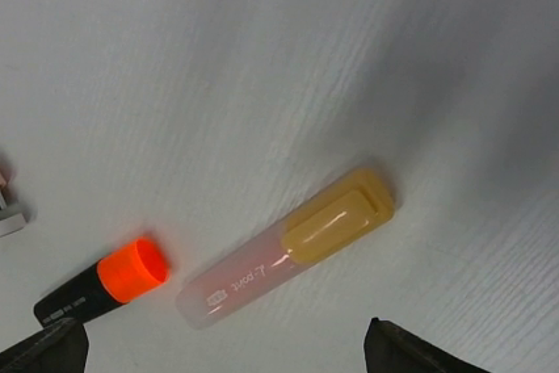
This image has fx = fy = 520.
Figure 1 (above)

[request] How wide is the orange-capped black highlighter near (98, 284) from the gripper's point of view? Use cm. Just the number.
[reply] 2.6
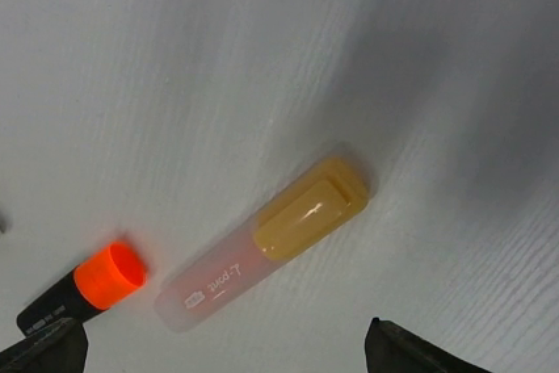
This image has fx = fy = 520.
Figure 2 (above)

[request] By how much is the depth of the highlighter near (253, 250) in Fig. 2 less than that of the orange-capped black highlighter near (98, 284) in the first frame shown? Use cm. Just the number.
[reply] 6.1
